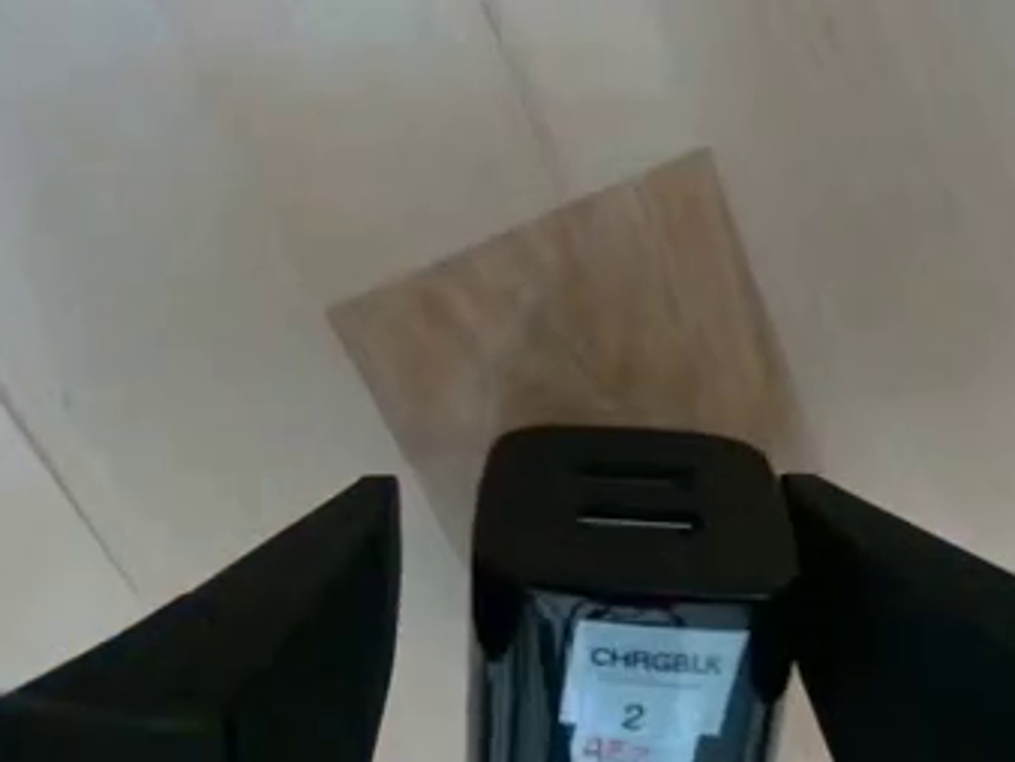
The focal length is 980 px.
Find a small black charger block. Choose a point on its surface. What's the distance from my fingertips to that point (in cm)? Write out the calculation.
Where the fingertips would meet: at (598, 521), depth ≈ 11.0 cm
Small black charger block: at (632, 658), depth ≈ 8.7 cm
Forward = object depth - fingertip depth = 8.7 - 11.0 = -2.3 cm
Right of the fingertips ≈ 0.1 cm
Down from the fingertips ≈ 0.9 cm
Distance = √(forward² + right² + down²) = √((-2.3)² + 0.1² + 0.9²) = 2.5 cm
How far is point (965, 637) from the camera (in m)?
0.069
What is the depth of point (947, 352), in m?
0.108
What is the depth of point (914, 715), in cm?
7.6
